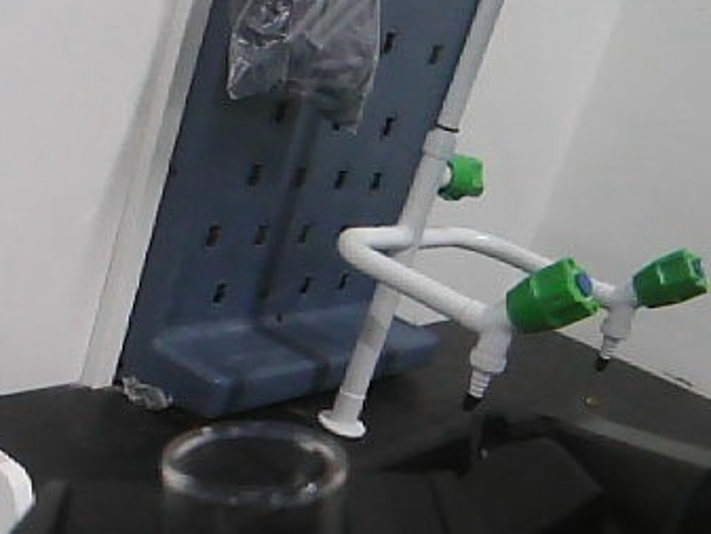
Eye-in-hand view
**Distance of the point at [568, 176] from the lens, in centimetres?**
The camera is 152.0 centimetres from the point at [568, 176].

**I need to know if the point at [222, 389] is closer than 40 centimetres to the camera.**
no

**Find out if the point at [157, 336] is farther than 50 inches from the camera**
no

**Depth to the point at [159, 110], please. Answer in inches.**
Somewhere near 31.5 inches.

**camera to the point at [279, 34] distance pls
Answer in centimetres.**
It's 75.5 centimetres away.

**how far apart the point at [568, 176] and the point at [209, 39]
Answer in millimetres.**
Roughly 846 millimetres in a straight line.

